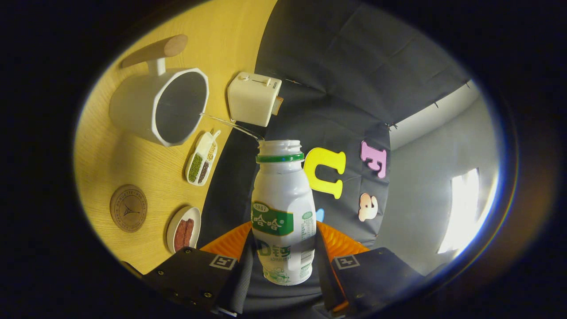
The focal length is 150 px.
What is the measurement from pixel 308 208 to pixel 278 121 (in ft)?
3.243

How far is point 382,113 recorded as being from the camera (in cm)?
131.9

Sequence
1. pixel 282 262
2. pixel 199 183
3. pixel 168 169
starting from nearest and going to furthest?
1. pixel 282 262
2. pixel 168 169
3. pixel 199 183

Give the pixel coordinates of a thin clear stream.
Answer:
(230,125)

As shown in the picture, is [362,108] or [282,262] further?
[362,108]

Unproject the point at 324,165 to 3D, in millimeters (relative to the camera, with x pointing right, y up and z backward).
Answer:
(268, 1, -1019)

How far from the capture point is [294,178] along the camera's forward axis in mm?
103

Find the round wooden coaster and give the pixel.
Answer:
(128, 208)

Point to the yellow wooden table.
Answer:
(133, 164)

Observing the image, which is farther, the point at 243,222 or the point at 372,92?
the point at 372,92

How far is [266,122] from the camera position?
2.352ft

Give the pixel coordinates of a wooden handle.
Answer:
[170,47]

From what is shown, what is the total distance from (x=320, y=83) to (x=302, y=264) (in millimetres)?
1440

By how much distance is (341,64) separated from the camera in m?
0.869

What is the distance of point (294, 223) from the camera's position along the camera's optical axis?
0.322ft

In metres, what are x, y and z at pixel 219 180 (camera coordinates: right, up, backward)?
(-0.384, -0.100, -0.754)

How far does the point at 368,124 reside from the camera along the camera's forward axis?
1366 millimetres

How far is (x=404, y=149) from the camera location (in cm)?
212.7

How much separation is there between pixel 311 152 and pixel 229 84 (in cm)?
72.8

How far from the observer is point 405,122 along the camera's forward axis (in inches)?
64.31

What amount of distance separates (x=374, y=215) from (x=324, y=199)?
0.595 m
